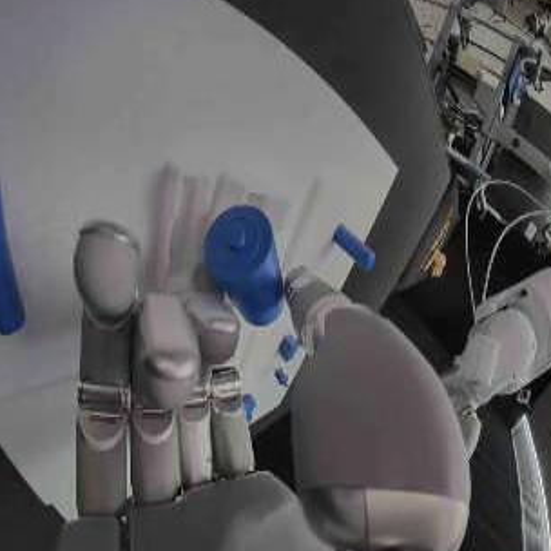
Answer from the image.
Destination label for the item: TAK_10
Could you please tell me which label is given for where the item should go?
The item should go to TAK_10.
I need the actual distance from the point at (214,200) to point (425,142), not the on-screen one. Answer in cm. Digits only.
33.6
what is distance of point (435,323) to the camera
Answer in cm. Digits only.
257.9
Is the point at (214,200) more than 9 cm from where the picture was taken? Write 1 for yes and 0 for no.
1
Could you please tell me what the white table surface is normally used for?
Placing things on
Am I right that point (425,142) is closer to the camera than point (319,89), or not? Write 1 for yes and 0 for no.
0
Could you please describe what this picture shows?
A grey robotic hand reaches over a white tabletop with several blue objects on it, with another robotic arm and some equipment in the background.
